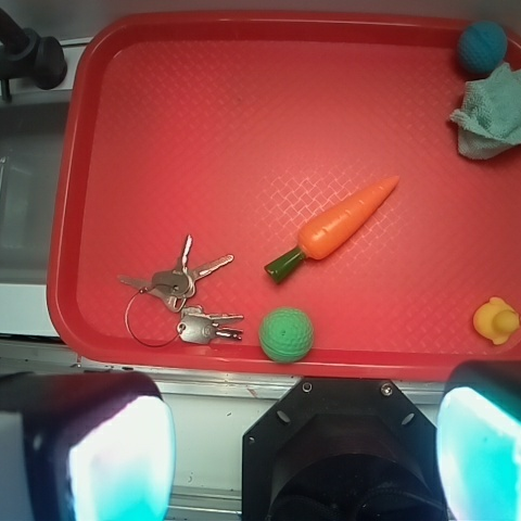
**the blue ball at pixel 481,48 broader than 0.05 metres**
no

